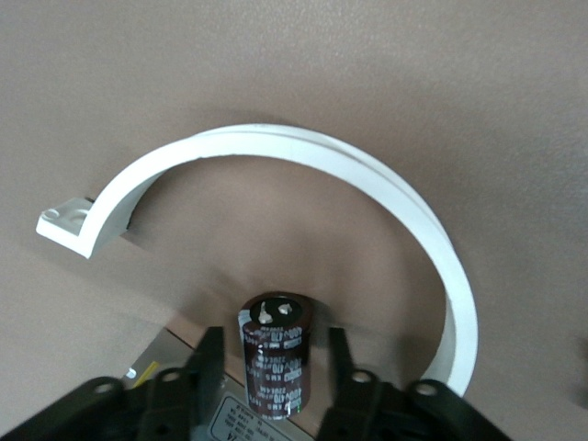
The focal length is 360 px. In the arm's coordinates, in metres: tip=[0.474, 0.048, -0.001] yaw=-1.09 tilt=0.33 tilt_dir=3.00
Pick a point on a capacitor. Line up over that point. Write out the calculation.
Capacitor: pixel (274, 319)
Spot straight below the gripper: (274, 359)
Error right in the picture ≈ 0.004 m
Error up in the picture ≈ 0.029 m
Picture right, in the arm's axes = (cos(yaw), sin(yaw)) = (cos(-1.09), sin(-1.09)) = (0.462, -0.887)
Picture up, in the arm's axes = (-sin(yaw), cos(yaw)) = (0.887, 0.462)
Move = error right · picture right + error up · picture up = 0.004 · (0.462, -0.887) + 0.029 · (0.887, 0.462) = (0.028, 0.010) m
Goal = tip + move = (0.474, 0.048) + (0.028, 0.010) = (0.502, 0.058) m
Distance to move = √(0.028² + 0.010²) = 0.030 m
Lined up already (within 0.02 m)? 0.030 ≥ 0.02, so no
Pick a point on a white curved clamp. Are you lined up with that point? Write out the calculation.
White curved clamp: pixel (83, 225)
Spot straight below the gripper: (274, 359)
Error right in the picture ≈ -0.069 m
Error up in the picture ≈ 0.069 m
Picture right, in the arm's axes = (cos(yaw), sin(yaw)) = (cos(-1.09), sin(-1.09)) = (0.462, -0.887)
Picture up, in the arm's axes = (-sin(yaw), cos(yaw)) = (0.887, 0.462)
Move = error right · picture right + error up · picture up = -0.069 · (0.462, -0.887) + 0.069 · (0.887, 0.462) = (0.029, 0.093) m
Goal = tip + move = (0.474, 0.048) + (0.029, 0.093) = (0.503, 0.141) m
Distance to move = √(0.029² + 0.093²) = 0.097 m
Lined up (within 0.02 m)? 0.097 ≥ 0.02, so no
